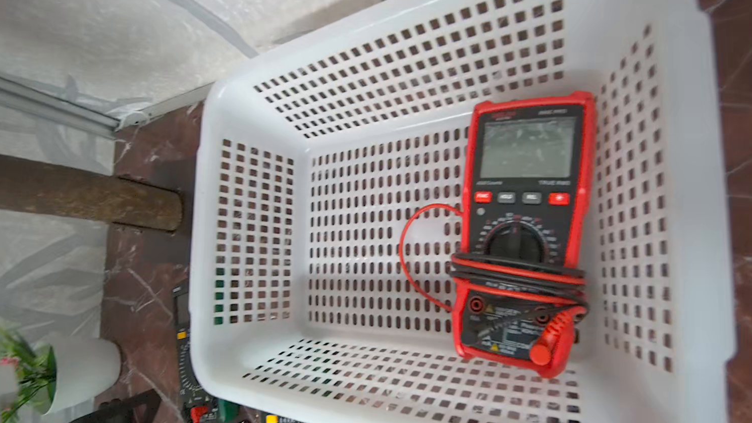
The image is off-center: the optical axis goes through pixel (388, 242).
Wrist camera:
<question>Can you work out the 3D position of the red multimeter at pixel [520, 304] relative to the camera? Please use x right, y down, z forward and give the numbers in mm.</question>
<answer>[87, 36, 215]</answer>
